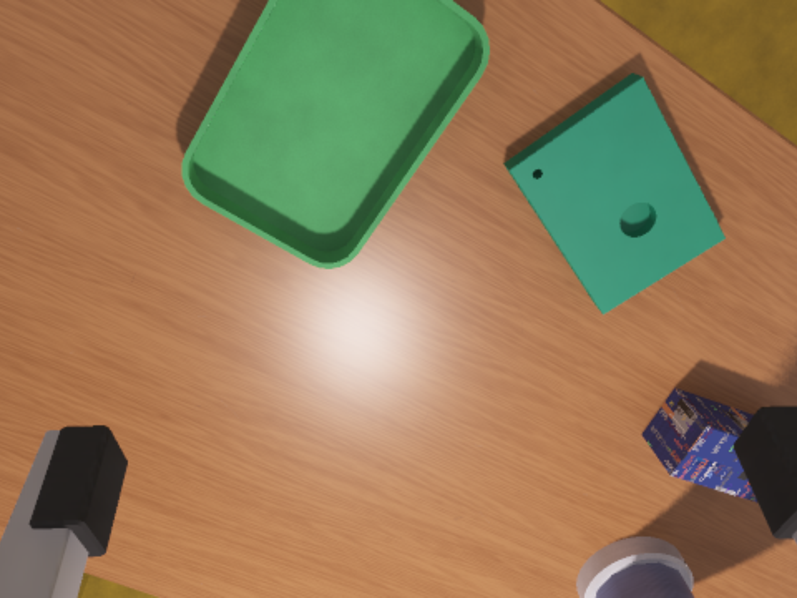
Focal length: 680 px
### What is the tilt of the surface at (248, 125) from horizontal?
~0 deg

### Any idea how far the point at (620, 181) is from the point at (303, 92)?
~19 centimetres

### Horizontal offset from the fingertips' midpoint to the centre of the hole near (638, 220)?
~19 centimetres

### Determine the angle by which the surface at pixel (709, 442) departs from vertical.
~89 deg

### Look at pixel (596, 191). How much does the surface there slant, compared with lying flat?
~0 deg

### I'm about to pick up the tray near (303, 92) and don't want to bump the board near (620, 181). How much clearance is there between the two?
~5 centimetres

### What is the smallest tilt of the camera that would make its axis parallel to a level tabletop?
~63 deg

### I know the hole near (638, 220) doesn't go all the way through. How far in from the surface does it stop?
~1 centimetre

